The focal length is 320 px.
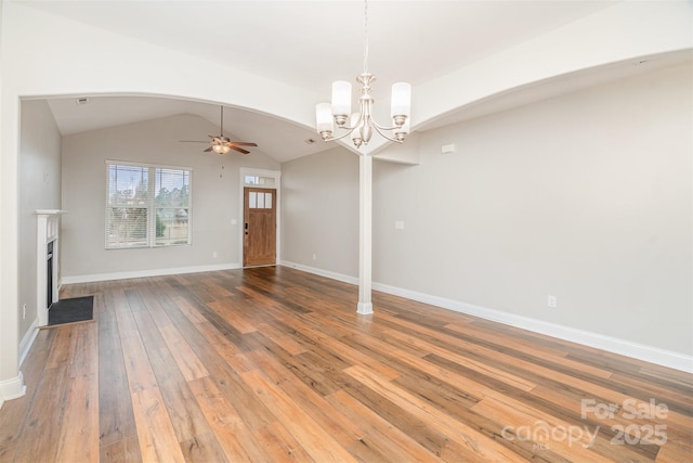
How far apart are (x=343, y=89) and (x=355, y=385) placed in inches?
90.9

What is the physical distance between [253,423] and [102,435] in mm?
914

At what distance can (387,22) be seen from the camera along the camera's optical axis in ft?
8.54

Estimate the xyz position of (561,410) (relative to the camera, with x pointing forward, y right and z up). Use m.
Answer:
(2.29, 1.55, -1.29)

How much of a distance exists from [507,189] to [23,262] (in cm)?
554

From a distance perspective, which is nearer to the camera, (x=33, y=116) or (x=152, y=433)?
(x=152, y=433)

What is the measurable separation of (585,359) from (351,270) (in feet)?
13.8

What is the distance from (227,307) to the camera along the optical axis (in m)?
4.77

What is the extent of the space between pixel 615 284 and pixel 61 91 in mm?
5386

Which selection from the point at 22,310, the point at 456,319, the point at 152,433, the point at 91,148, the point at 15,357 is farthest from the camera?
the point at 91,148

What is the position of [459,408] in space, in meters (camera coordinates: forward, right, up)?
(2.29, 0.81, -1.27)

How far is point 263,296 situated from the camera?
5414mm

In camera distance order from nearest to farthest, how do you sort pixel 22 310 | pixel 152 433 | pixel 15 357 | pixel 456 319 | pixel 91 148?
pixel 152 433, pixel 15 357, pixel 22 310, pixel 456 319, pixel 91 148

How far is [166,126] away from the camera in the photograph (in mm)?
7168

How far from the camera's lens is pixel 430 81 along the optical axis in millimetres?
3602

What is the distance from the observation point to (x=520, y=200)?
4066mm

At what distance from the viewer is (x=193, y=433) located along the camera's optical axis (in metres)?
2.00

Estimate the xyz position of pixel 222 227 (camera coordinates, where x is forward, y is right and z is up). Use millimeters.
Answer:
(8031, -3134, 110)

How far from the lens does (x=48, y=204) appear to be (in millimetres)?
4555

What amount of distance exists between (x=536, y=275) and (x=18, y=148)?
5.17 m

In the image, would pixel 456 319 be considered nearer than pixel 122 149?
Yes

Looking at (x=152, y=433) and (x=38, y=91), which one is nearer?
(x=152, y=433)

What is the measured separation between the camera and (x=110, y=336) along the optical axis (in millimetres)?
3613
